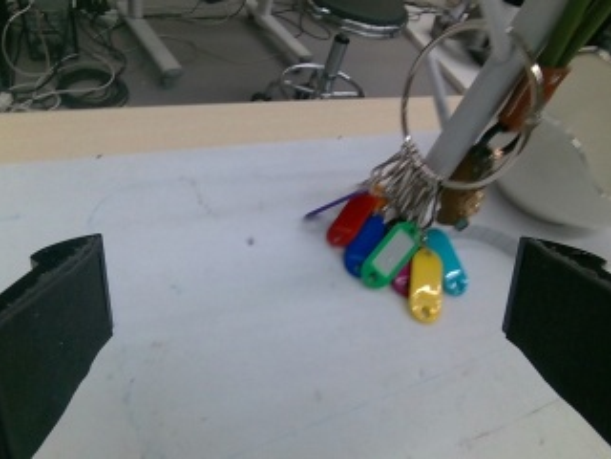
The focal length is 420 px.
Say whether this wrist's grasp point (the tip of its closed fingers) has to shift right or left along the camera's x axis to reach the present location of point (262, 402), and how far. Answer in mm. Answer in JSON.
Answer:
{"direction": "left", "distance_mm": 20}

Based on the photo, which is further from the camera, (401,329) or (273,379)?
(401,329)

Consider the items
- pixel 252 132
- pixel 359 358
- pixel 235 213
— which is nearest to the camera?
pixel 359 358

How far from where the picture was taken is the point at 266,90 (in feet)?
4.843

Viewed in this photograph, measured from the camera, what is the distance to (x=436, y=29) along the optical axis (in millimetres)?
2222

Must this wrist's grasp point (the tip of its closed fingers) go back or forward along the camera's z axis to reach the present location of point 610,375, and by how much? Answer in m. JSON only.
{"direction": "back", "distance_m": 0.040}

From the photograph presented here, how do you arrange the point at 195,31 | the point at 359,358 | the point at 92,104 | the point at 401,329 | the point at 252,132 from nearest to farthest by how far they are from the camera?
the point at 359,358
the point at 401,329
the point at 252,132
the point at 92,104
the point at 195,31

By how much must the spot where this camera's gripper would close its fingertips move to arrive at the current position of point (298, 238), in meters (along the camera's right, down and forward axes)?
(-0.004, -0.002, 0.167)

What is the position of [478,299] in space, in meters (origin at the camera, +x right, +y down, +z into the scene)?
(0.116, 0.047, 0.292)

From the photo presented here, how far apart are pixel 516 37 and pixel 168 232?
213 mm

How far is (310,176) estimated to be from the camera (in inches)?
12.78

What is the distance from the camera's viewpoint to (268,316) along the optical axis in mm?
237

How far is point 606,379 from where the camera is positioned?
74 mm

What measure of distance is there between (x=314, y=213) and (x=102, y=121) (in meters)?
0.191

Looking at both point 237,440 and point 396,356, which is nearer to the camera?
point 237,440

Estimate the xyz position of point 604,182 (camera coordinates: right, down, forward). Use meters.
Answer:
(0.238, -0.038, 0.355)

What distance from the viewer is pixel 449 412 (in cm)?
23.2

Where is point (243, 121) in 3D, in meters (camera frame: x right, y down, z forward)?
(-0.057, -0.098, 0.373)

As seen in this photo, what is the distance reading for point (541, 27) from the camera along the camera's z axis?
0.200 m

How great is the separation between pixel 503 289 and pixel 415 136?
16.8cm

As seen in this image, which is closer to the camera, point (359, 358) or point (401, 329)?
point (359, 358)

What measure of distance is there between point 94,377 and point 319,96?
4.377 feet

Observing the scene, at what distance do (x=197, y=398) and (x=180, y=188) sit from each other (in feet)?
0.466

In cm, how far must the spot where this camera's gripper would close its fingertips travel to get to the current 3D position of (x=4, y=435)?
7.6

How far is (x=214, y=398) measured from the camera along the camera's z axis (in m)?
0.199

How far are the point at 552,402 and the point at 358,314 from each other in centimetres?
12.3

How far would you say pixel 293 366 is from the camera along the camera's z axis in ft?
0.729
